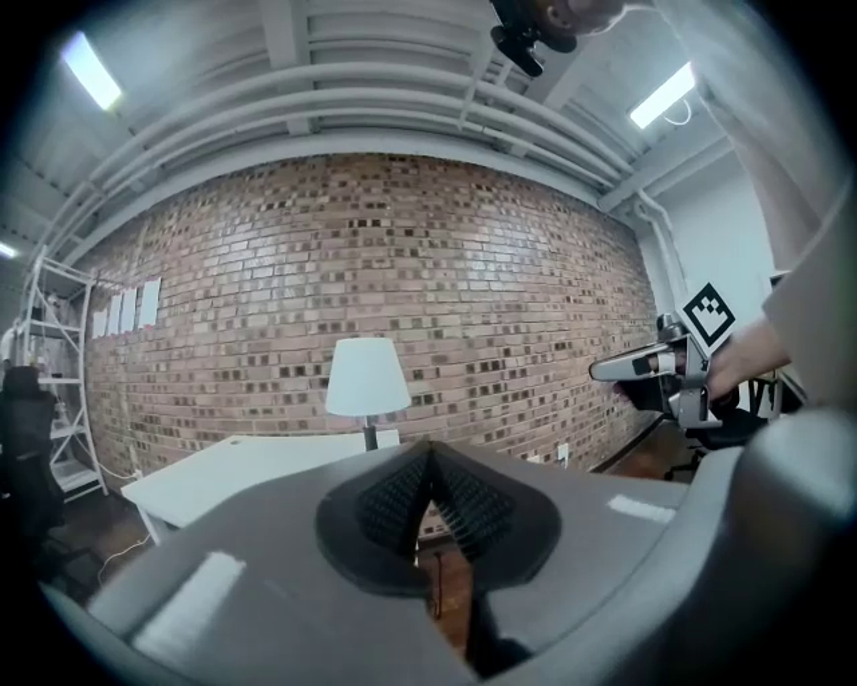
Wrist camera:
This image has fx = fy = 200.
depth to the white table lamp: 42.5 cm
